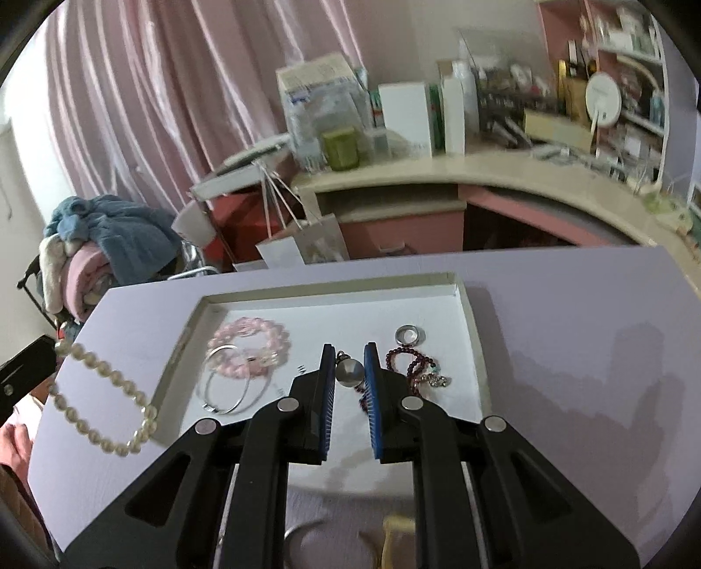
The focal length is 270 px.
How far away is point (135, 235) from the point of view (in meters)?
0.791

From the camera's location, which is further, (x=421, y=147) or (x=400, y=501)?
(x=421, y=147)

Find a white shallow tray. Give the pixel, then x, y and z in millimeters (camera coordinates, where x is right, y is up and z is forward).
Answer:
[465,307], at (101, -20, 221)

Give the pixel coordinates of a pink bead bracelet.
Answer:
[250, 342]

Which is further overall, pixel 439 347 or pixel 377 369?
pixel 439 347

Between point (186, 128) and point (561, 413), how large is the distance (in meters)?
1.155

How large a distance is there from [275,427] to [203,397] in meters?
0.215

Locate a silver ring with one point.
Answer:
(410, 336)

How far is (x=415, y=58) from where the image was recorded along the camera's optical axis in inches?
25.12

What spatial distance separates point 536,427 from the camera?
0.144 m

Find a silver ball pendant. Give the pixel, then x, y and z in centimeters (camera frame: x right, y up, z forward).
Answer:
(349, 372), at (0.0, -4.0, 11.9)

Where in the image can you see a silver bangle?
(226,385)

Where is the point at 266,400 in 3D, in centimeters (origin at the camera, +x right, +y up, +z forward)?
(-7.3, -10.2, 21.4)

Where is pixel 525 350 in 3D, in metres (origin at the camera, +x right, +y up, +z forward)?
(0.151, -0.057, 0.193)

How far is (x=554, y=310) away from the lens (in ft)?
0.688

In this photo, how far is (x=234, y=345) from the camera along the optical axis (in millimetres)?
265

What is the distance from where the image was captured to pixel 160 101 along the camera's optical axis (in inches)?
24.22

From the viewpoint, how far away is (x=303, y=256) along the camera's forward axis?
0.585m

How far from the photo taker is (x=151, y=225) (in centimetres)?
90.2

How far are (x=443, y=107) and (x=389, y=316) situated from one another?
1.773 feet

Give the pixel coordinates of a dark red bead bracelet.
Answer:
(415, 365)

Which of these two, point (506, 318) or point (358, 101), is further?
point (358, 101)

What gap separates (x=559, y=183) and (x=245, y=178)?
2.231 ft
